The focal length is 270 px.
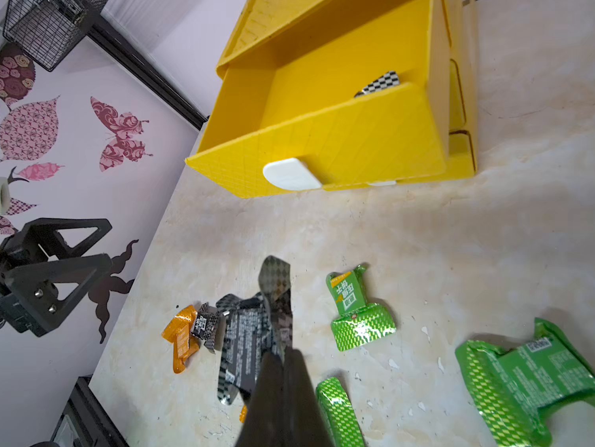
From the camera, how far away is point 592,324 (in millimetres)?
212

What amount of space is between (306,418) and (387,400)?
0.785 feet

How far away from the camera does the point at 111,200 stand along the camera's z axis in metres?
0.665

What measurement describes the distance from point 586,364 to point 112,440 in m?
0.639

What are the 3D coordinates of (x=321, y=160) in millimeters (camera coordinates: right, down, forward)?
(15, -38, 174)

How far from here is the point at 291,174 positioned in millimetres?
179

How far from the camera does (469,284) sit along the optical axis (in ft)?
0.862

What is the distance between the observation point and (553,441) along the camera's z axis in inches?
7.91

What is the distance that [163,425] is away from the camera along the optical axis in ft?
1.337

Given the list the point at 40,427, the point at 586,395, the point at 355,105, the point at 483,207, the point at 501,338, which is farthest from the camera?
the point at 40,427

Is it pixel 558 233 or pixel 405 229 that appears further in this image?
pixel 405 229

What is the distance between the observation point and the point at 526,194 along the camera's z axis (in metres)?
0.266

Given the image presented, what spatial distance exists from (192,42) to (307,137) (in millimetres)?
665

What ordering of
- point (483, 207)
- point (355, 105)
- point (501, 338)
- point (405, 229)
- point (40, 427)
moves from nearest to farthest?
1. point (355, 105)
2. point (501, 338)
3. point (483, 207)
4. point (405, 229)
5. point (40, 427)

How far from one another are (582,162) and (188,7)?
706 millimetres

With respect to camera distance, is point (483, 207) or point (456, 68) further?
point (483, 207)

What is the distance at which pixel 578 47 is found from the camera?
0.291 meters

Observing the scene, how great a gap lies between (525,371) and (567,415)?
1.29 inches

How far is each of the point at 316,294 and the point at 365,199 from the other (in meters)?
0.135

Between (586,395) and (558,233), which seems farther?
(558,233)

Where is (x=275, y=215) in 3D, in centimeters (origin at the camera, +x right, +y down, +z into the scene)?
(-3.9, -1.4, 45.2)

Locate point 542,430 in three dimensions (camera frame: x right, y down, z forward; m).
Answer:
(0.166, 0.131, 0.198)

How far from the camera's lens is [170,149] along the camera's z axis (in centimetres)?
79.0
